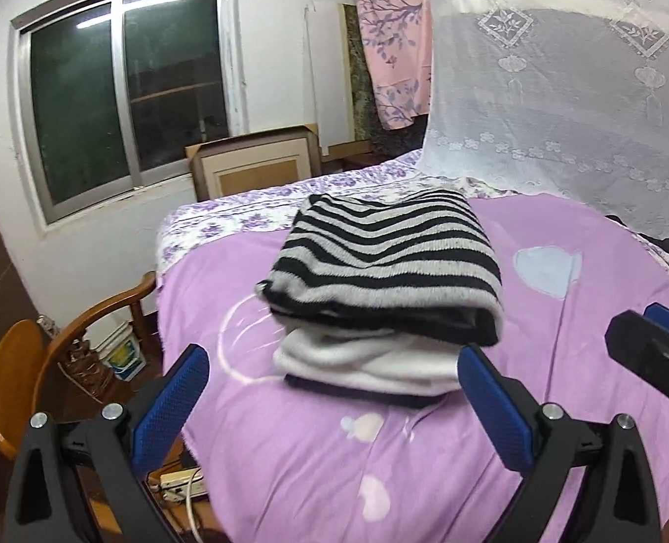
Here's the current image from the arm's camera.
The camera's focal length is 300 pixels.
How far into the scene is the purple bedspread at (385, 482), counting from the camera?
7.7 in or so.
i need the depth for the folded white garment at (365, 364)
9.8 in from the camera.
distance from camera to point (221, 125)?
Around 52.6 in.
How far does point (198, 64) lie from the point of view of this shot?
About 44.0 in.
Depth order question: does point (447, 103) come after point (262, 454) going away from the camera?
Yes
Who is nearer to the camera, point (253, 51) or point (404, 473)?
It's point (404, 473).
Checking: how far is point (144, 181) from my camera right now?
Somewhere near 48.8 in.
